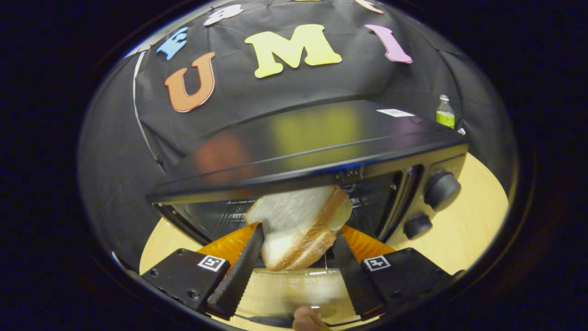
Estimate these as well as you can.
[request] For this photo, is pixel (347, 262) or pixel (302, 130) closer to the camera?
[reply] Looking at pixel (347, 262) and pixel (302, 130), what sits nearer the lens is pixel (347, 262).
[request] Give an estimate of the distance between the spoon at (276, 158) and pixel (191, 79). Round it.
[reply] I can't find the spoon in this picture.
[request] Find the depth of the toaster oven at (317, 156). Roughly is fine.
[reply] The toaster oven at (317, 156) lies at roughly 99 mm from the camera.
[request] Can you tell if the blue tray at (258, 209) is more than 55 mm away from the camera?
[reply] I can't find the blue tray in this picture.
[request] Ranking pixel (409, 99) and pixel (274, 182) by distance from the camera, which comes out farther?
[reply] Between pixel (274, 182) and pixel (409, 99), the one that lies farther from the camera is pixel (409, 99).
